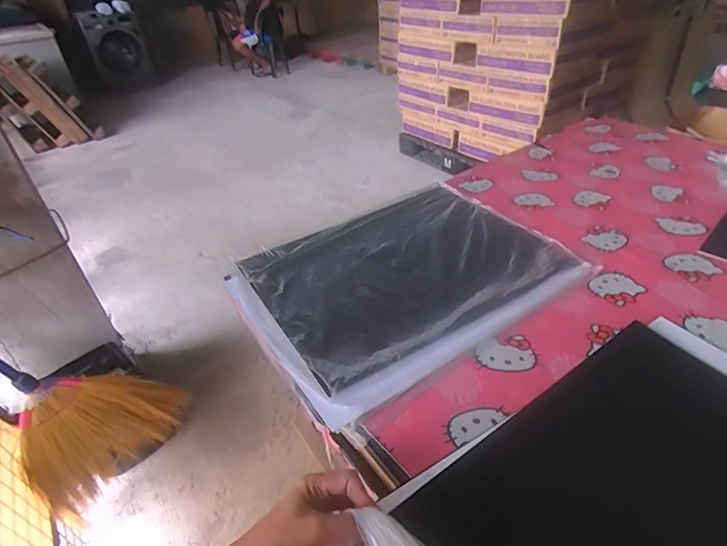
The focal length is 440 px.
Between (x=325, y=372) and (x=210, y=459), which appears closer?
(x=325, y=372)

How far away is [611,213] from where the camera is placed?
36.93 inches

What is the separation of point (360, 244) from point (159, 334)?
171.8cm

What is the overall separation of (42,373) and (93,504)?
17.87 inches

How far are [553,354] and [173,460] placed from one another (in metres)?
1.423

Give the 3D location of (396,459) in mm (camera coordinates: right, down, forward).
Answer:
(39, 222, 520)

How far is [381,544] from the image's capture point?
362 millimetres

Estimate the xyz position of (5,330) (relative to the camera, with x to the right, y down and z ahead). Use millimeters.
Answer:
(-1092, 174, 1335)

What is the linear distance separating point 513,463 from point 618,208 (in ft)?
2.169

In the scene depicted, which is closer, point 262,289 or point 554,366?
point 554,366

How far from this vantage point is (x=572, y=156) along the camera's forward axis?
1.181 meters

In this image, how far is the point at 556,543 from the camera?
52.7 cm

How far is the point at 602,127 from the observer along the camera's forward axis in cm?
132.6

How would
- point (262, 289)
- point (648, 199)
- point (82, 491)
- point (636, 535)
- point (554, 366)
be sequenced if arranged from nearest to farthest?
point (636, 535), point (554, 366), point (262, 289), point (648, 199), point (82, 491)

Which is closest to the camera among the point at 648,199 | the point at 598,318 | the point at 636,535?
the point at 636,535

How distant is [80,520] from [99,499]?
0.070m

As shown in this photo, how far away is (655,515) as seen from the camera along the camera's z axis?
497 mm

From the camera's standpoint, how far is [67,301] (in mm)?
1402

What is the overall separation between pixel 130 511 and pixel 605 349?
1.552 m

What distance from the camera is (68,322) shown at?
142.7cm

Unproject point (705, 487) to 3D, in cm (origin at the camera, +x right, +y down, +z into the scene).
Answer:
(37.7, 23.7, 48.2)

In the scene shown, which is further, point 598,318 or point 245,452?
point 245,452

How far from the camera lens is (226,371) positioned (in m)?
1.857
